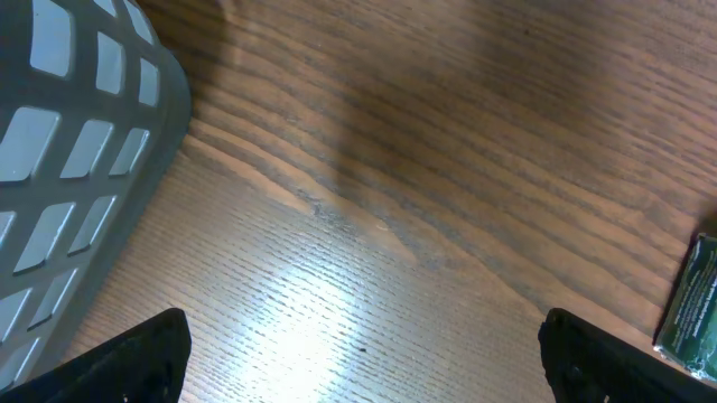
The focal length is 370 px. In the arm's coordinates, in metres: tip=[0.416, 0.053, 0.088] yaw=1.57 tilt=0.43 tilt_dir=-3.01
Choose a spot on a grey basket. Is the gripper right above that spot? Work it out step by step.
Grey basket: at (95, 110)
Where the gripper would land: (371, 259)
Offset right in the picture ≈ -0.091 m
Offset up in the picture ≈ 0.063 m
Picture right, in the arm's axes = (cos(yaw), sin(yaw)) = (cos(1.57), sin(1.57)) = (0.001, 1.000)
Picture up, in the arm's axes = (-sin(yaw), cos(yaw)) = (-1.000, 0.001)
Move = offset right × picture right + offset up × picture up = -0.091 × (0.001, 1.000) + 0.063 × (-1.000, 0.001) = (-0.063, -0.091) m
Target = tip + move = (0.416, 0.053) + (-0.063, -0.091) = (0.353, -0.038) m
Distance to move = √((-0.063)² + (-0.091)²) = 0.111 m
Lined up (within 0.02 m)? 0.111 ≥ 0.02, so no
